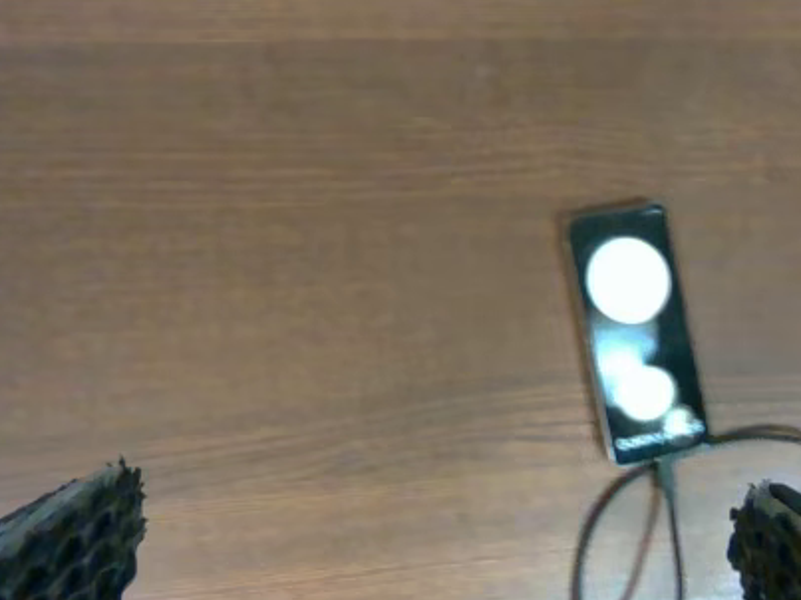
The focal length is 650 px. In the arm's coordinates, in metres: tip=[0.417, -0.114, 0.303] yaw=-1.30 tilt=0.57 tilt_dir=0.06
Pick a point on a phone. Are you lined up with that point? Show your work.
Phone: at (631, 306)
Where the gripper would land: (381, 388)
Offset right in the image ~ 0.160 m
Offset up in the image ~ 0.054 m
Image right, in the arm's axes = (cos(yaw), sin(yaw)) = (cos(-1.30), sin(-1.30)) = (0.267, -0.964)
Image up, in the arm's axes = (-sin(yaw), cos(yaw)) = (0.964, 0.267)
Move = offset right * image right + offset up * image up = 0.160 * (0.267, -0.964) + 0.054 * (0.964, 0.267) = (0.095, -0.140) m
Goal = tip + move = (0.417, -0.114) + (0.095, -0.140) = (0.512, -0.254) m
Length of the move = sqrt(0.095**2 + (-0.140)**2) = 0.169 m
Lined up (within 0.02 m)? 0.169 >= 0.02, so no
